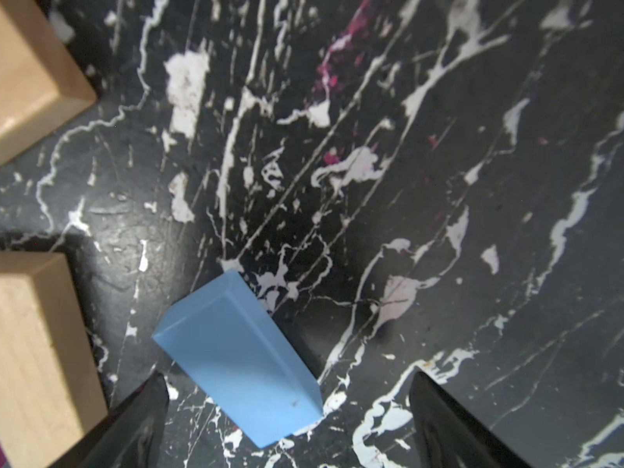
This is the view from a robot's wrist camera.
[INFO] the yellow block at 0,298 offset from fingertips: 8.2 cm to the left, 4.1 cm up, 0.5 cm back
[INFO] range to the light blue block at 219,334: 8.1 cm
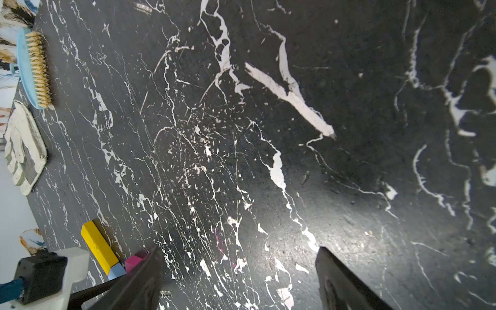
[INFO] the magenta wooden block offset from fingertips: 15.8 cm to the left, 15.0 cm down, 10.1 cm forward
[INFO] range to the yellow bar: 28.9 cm
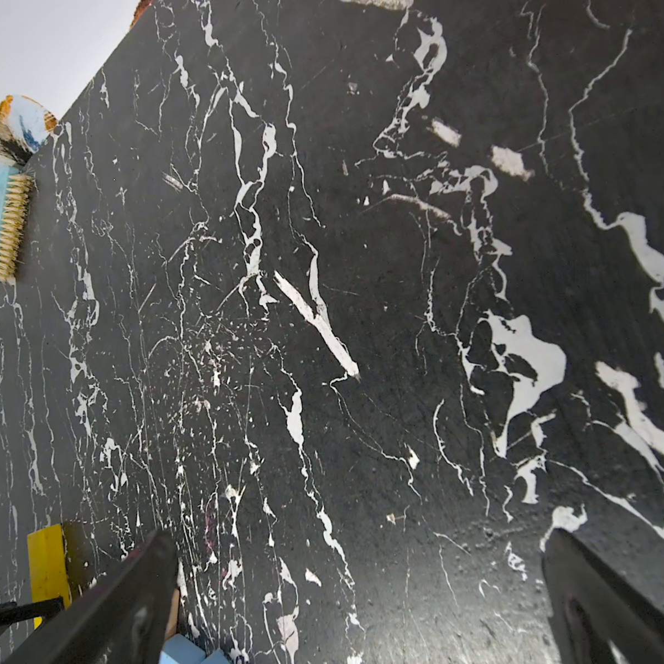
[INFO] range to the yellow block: 32.7 cm
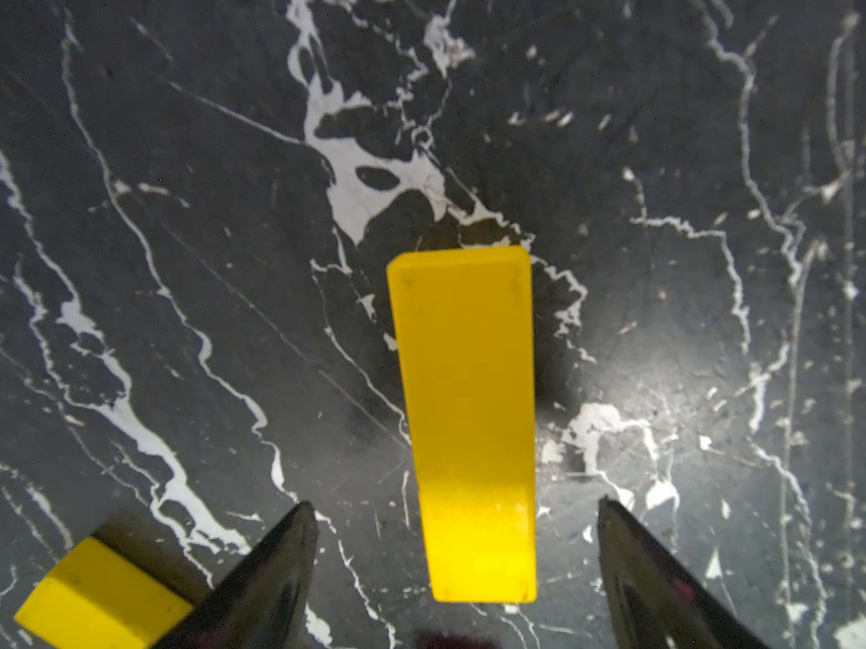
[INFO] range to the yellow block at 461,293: 7.3 cm
